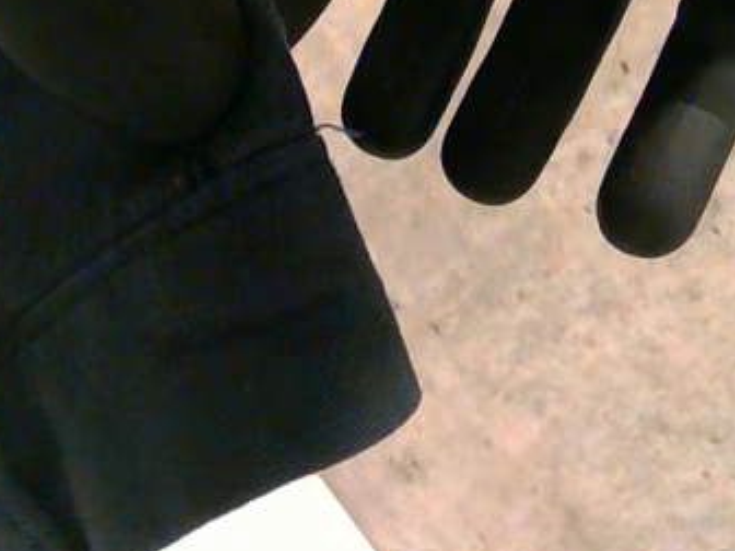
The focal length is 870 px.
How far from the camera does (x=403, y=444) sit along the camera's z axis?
2.433 ft

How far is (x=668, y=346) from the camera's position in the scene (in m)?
0.664

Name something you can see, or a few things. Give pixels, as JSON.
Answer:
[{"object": "hem", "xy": [127, 366]}]

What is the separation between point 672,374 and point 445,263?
0.200m

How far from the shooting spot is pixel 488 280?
71.0 cm

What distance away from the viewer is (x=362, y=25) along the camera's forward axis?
29.14 inches

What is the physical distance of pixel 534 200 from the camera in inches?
27.38

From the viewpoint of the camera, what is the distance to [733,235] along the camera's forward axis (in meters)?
0.645

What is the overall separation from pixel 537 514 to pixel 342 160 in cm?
33.8

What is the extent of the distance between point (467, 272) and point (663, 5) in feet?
0.863

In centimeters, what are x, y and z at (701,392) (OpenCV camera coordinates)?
(25.4, 8.9, 65.7)

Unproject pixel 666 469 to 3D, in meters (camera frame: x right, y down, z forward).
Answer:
(0.230, 0.148, 0.667)

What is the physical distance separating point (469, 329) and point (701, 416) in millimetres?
191

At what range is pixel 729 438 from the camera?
2.136 feet

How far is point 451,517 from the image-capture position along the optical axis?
28.64 inches
